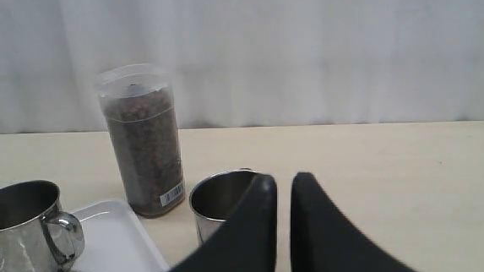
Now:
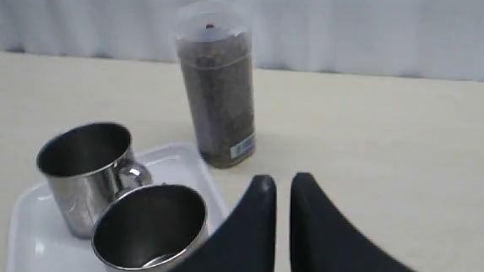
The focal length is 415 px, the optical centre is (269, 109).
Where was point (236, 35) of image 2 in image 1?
[157, 90]
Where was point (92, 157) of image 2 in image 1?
[19, 217]
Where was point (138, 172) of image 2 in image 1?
[67, 222]
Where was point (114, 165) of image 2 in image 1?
[42, 217]
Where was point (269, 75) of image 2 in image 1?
[193, 133]
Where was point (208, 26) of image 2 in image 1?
[131, 85]
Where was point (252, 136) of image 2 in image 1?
[180, 184]
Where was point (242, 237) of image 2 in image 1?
on the gripper
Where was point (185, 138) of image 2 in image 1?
[115, 195]
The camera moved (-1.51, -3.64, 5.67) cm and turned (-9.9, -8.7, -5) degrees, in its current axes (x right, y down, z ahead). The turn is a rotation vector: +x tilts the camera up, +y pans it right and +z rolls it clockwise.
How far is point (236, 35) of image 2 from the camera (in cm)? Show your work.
In image 1: (157, 90)
Lens distortion: small
With the camera's turn undone = (157, 90) rotated by (9.9, 8.7, 5) degrees = (226, 11)
Shift in y = 11 − 35 = -24 px
Pixels from centre = 11 − 109 = -98 px
Depth = (focal length × move down − pixels from centre × move ahead) ÷ shift = (415 × (-3.64) − (-98) × 5.67) ÷ (-24) = (-1510.6 − (-555.66)) ÷ (-24) = -954.94 ÷ (-24) = 39.8 cm
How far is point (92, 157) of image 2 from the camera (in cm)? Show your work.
In image 1: (19, 217)
Lens distortion: small
With the camera's turn undone = (19, 217) rotated by (9.9, 8.7, 5) degrees = (98, 121)
Shift in y = 121 − 157 = -36 px
Pixels from centre = 121 − 109 = 12 px
Depth = (focal length × move down − pixels from centre × move ahead) ÷ shift = (415 × (-3.64) − 12 × 5.67) ÷ (-36) = (-1510.6 − 68.04) ÷ (-36) = -1578.64 ÷ (-36) = 43.9 cm
